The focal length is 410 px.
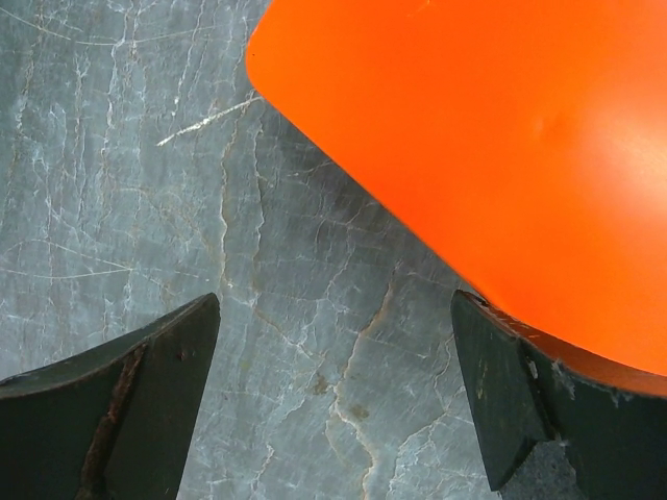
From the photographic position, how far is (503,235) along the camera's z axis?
127mm

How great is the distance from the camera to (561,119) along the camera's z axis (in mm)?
118

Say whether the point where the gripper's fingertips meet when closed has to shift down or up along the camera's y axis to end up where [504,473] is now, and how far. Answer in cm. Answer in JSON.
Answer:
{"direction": "down", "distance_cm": 3.8}

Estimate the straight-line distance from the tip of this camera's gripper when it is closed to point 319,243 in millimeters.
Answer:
68

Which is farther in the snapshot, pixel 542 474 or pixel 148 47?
pixel 148 47

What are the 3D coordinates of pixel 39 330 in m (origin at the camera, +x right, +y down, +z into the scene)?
(-0.199, 0.052, 0.268)

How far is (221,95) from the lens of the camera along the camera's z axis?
0.212 metres

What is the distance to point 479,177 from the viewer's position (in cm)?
12.7

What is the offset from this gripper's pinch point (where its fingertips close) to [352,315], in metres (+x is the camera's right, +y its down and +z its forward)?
(0.009, 0.015, 0.066)

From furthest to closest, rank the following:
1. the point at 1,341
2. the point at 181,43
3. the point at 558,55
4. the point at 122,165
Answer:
the point at 1,341
the point at 122,165
the point at 181,43
the point at 558,55

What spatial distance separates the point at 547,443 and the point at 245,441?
0.205 metres

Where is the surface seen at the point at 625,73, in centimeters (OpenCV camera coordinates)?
(8.0, -5.0, 11.3)

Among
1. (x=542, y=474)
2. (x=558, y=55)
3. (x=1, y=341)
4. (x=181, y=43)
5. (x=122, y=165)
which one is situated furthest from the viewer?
(x=1, y=341)

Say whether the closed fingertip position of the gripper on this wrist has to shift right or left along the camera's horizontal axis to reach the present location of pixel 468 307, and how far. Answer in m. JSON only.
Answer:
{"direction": "right", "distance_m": 0.043}

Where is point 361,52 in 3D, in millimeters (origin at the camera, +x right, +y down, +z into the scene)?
(7, -64, 130)

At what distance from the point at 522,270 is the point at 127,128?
21.6 centimetres

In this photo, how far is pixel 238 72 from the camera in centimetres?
20.8

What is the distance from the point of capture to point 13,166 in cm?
25.0

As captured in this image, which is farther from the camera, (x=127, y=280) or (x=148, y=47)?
(x=127, y=280)

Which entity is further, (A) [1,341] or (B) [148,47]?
(A) [1,341]

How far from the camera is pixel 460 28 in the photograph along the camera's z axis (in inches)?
4.78

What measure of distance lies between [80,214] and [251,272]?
0.115 m

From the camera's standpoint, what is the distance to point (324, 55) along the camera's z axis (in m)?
0.133

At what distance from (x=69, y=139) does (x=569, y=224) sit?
262 millimetres

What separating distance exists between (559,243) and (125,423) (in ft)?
0.408

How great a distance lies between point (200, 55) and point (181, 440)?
185 mm

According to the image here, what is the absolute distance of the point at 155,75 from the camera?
0.716 feet
